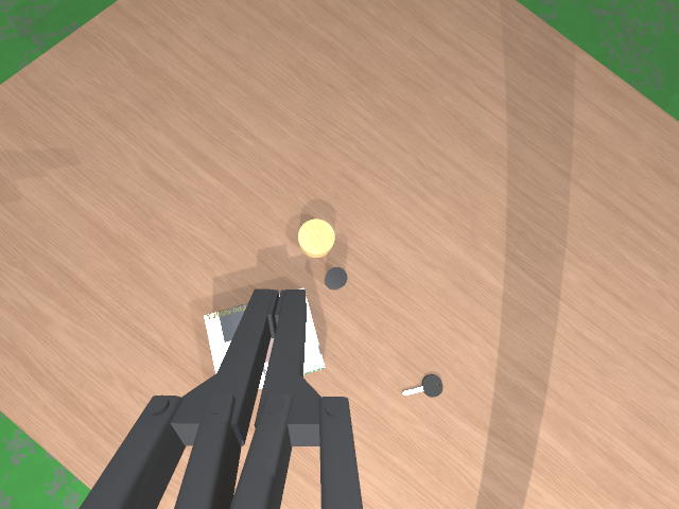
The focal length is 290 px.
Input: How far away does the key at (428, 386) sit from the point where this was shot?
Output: The key at (428, 386) sits about 37.6 cm away.
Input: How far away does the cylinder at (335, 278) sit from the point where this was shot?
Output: The cylinder at (335, 278) sits about 35.9 cm away.
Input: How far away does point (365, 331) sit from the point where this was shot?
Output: Point (365, 331) sits about 38.4 cm away.
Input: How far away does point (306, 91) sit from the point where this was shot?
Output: Point (306, 91) sits about 44.2 cm away.
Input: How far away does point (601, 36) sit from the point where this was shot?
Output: Point (601, 36) sits about 152.1 cm away.
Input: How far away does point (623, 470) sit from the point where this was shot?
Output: Point (623, 470) sits about 38.6 cm away.
